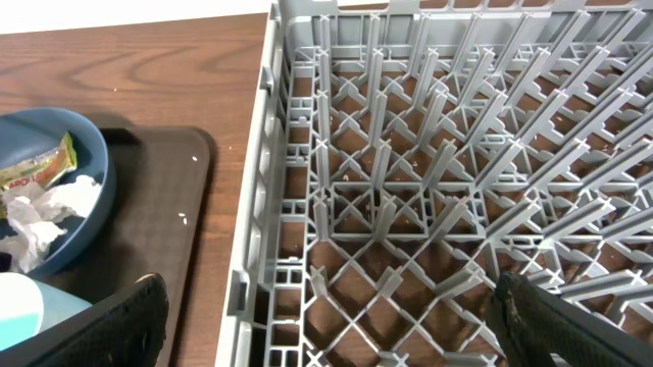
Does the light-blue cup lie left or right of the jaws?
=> left
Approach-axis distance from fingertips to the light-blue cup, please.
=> 4.0 inches
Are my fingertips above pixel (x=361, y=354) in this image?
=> yes
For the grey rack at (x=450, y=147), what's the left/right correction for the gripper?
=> right by 4.0 inches
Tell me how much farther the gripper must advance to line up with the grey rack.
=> 7.4 inches
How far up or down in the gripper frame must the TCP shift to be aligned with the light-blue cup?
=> down by 4.2 inches
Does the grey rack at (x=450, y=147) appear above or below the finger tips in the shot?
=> above
